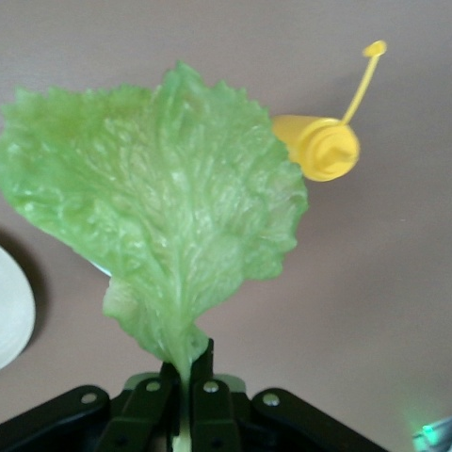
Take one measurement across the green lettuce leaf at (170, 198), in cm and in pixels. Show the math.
Physical size ≈ 9.9 cm
Endpoints: (49, 89), (259, 278)
Apparent size = √((259 − 49)² + (278 − 89)²) = 283 px
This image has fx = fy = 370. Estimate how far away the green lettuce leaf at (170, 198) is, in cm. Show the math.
Depth = focal length × physical size / apparent size = 370 × 9.9 / 283 = 12.9 cm
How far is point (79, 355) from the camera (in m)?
0.461
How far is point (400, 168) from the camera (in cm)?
43.7
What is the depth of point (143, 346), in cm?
12.2
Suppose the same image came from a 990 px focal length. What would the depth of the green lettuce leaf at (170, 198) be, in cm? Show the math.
Depth = focal length × physical size / apparent size = 990 × 9.9 / 283 = 34.6 cm
